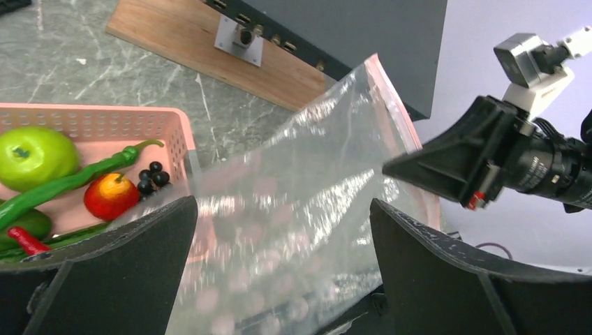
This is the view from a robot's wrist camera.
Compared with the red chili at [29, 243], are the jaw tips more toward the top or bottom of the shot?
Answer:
top
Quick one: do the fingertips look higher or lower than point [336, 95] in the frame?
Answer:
lower
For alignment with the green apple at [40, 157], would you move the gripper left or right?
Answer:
left
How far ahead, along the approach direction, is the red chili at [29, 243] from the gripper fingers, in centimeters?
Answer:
4.6 cm
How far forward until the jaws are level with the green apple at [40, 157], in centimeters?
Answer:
12.8 cm
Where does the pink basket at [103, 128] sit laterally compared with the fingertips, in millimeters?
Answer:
250 mm left
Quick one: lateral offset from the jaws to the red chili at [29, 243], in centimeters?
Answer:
25.8 cm left
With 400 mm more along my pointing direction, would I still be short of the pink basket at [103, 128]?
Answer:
no
